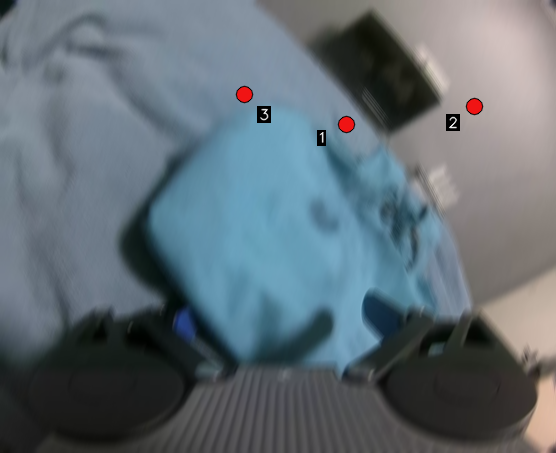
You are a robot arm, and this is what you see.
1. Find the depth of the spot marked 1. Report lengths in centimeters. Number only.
55
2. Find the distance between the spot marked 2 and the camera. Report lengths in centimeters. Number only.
131
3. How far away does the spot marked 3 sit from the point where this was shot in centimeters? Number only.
28
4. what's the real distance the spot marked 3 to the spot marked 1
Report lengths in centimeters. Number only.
34
